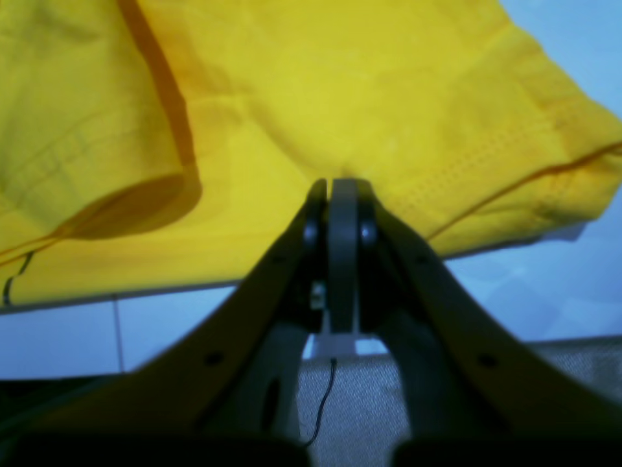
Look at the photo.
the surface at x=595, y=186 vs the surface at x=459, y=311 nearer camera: the surface at x=459, y=311
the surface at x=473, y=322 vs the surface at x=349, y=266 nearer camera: the surface at x=473, y=322
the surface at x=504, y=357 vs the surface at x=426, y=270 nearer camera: the surface at x=504, y=357
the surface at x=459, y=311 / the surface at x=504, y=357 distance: 0.013 meters
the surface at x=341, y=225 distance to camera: 0.091 meters
